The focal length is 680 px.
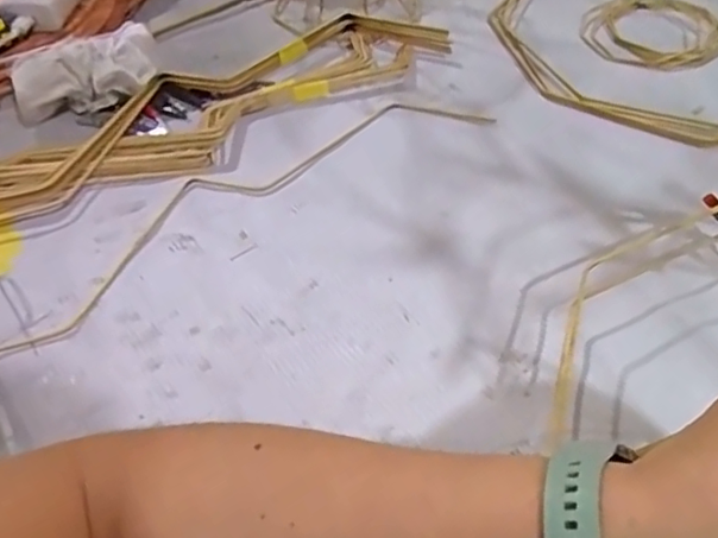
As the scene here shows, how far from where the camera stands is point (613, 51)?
610 mm

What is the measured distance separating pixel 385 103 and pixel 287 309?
8.86 inches

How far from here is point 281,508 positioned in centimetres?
23.7

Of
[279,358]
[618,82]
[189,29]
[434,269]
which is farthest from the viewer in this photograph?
[189,29]

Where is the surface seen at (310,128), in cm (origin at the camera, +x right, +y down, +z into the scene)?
(-3.8, -11.1, 53.8)

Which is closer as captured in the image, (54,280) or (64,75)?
(54,280)

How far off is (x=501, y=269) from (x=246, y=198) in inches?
7.40

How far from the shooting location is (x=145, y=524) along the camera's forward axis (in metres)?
0.251

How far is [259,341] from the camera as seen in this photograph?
405 millimetres

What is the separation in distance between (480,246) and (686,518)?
0.284 metres

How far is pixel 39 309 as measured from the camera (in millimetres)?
427

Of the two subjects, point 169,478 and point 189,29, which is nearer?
point 169,478

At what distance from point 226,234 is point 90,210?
0.324 ft

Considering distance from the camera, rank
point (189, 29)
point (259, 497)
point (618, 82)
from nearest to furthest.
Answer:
point (259, 497), point (618, 82), point (189, 29)

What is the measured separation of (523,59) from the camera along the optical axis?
59.7cm

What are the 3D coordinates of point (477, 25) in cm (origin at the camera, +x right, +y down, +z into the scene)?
(11.4, -23.4, 63.8)

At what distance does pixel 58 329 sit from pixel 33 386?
0.132ft

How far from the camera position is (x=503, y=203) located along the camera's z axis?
47.4cm

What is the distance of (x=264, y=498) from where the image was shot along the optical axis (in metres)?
0.240

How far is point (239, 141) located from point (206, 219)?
3.34 inches

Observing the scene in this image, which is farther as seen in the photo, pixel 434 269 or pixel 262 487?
pixel 434 269

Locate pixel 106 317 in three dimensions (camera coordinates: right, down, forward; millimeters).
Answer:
(-152, 29, 421)

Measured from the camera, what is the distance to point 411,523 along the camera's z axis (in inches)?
8.55
